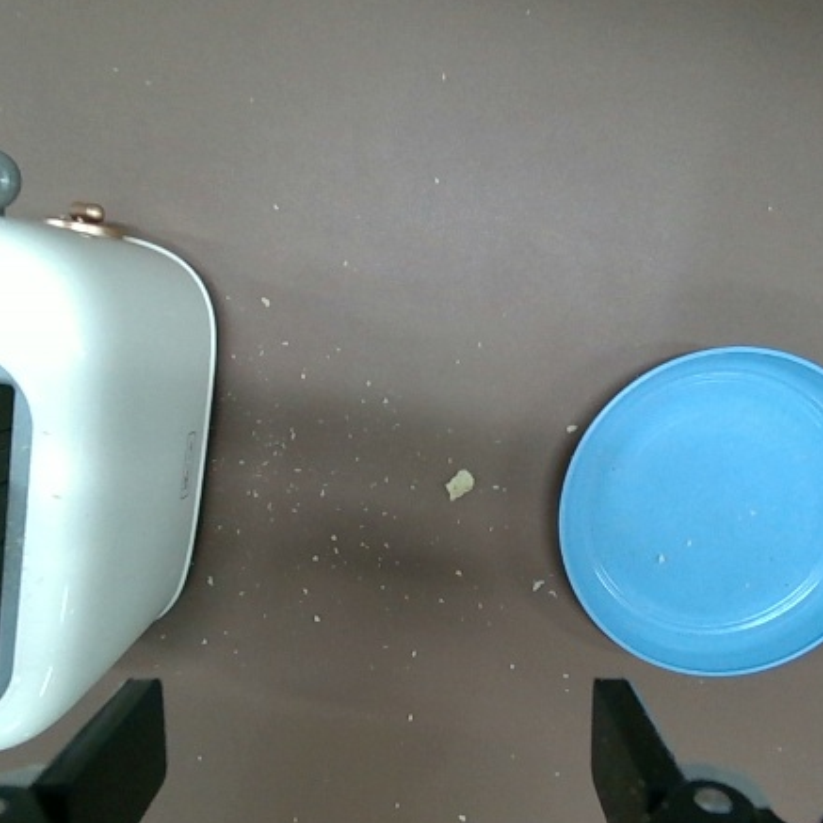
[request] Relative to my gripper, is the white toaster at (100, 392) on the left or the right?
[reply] left
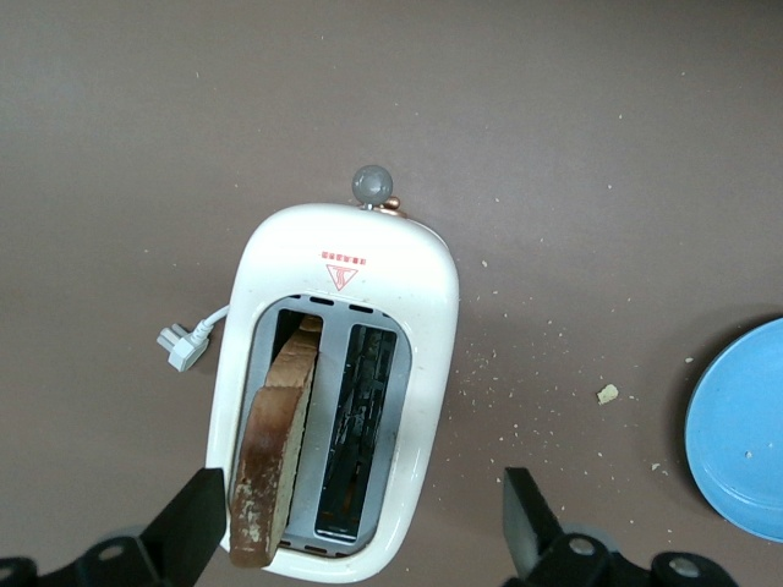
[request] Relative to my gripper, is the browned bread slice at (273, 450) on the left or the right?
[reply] left
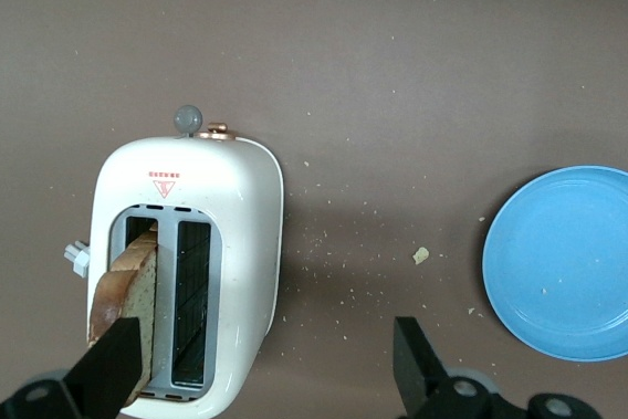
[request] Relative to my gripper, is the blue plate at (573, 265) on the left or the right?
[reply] right
